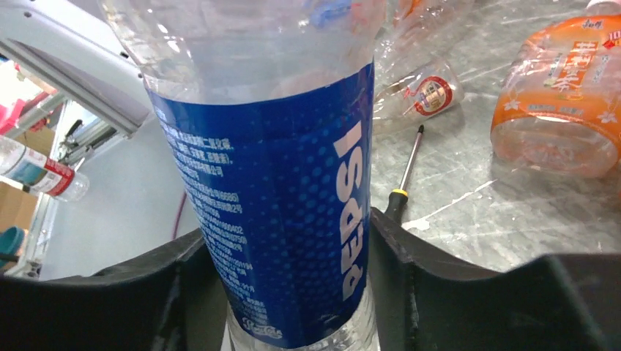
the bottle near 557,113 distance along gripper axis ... 12.3 centimeters
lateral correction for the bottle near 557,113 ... right by 20.3 centimeters
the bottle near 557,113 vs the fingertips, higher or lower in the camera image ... higher
